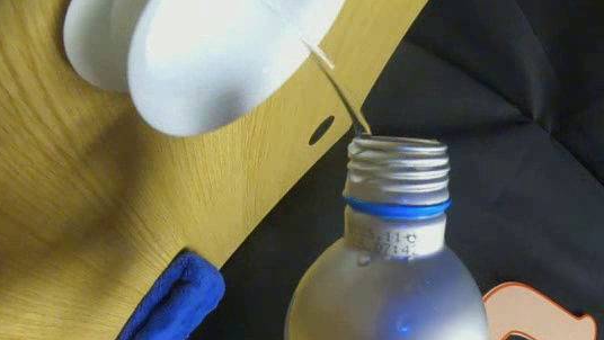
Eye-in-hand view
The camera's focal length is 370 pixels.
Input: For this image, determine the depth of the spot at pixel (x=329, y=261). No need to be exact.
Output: 9 centimetres
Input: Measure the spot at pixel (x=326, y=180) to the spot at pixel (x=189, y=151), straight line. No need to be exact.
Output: 38 centimetres
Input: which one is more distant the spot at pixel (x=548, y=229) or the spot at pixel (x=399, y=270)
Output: the spot at pixel (x=548, y=229)
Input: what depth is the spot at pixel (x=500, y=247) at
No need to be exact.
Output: 56 centimetres
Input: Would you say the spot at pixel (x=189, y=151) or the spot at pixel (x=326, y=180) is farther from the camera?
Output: the spot at pixel (x=326, y=180)
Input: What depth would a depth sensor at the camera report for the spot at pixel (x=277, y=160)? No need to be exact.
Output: 45 centimetres
